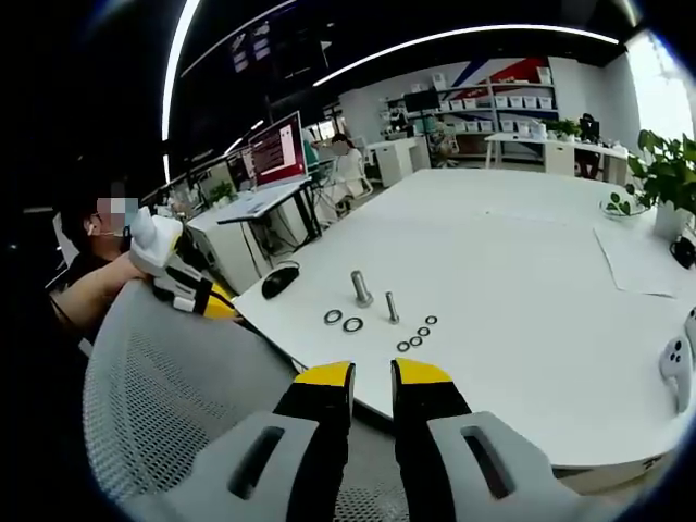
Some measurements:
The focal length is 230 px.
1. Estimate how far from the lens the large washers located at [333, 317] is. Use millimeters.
406
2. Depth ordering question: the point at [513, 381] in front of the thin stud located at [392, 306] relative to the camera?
yes
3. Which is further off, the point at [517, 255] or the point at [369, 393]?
point at [517, 255]
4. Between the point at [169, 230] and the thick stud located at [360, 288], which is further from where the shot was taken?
thick stud located at [360, 288]
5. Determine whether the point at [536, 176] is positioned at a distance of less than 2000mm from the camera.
yes
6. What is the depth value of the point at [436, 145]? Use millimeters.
3443
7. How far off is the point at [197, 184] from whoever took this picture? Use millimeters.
3493
